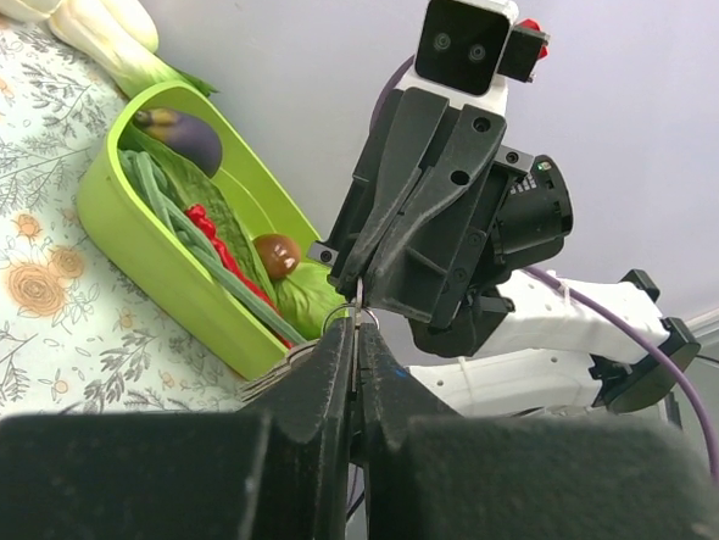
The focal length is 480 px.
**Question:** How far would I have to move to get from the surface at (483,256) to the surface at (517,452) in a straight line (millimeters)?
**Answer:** 294

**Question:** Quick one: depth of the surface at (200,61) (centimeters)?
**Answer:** 67.6

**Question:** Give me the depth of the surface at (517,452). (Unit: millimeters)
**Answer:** 32

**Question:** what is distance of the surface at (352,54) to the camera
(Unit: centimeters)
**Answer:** 65.5

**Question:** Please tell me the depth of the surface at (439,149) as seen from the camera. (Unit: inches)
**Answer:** 8.4

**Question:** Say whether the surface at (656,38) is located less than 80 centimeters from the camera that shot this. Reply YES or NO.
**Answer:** YES

